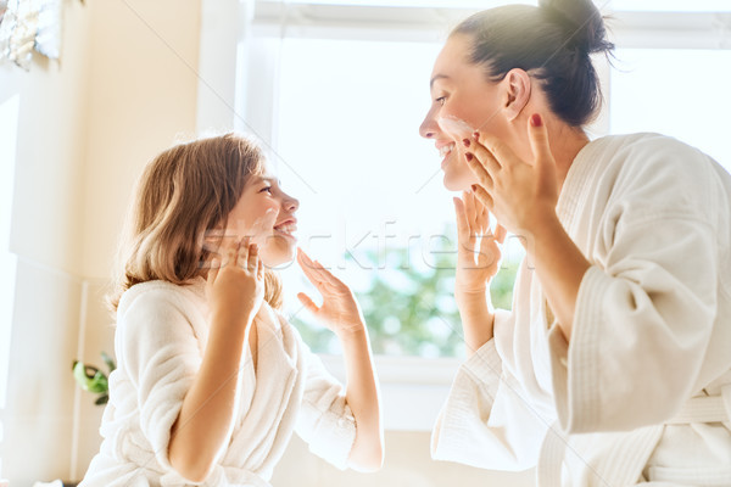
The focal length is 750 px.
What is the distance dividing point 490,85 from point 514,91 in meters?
0.05

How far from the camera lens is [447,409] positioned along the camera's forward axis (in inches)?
50.6

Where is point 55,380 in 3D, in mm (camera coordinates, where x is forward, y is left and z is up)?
(1538, 639, -282)

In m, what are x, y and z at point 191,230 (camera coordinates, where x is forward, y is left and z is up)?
(1.23, 0.29, 0.02)

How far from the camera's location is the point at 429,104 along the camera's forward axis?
180cm

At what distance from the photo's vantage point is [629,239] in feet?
2.78

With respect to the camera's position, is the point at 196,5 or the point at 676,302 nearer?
the point at 676,302

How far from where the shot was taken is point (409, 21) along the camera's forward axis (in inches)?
71.6

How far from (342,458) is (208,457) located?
368mm

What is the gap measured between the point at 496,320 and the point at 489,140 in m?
0.44

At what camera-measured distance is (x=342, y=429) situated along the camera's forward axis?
130cm

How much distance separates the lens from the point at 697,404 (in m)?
0.90

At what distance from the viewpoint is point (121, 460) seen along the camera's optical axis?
3.58 feet

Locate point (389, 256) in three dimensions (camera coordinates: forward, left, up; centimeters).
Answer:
(179, -6, -3)

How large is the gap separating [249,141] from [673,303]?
81 centimetres

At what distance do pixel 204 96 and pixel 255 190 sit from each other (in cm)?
48

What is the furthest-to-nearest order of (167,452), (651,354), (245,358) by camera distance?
1. (245,358)
2. (167,452)
3. (651,354)

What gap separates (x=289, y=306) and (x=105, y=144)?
1.83ft

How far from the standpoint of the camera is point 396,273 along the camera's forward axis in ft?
5.90

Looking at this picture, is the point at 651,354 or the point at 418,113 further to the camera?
the point at 418,113

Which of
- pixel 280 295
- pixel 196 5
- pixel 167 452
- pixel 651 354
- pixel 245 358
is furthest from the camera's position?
pixel 196 5

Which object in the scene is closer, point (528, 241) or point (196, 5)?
point (528, 241)

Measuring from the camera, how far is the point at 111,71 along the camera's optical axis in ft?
5.65
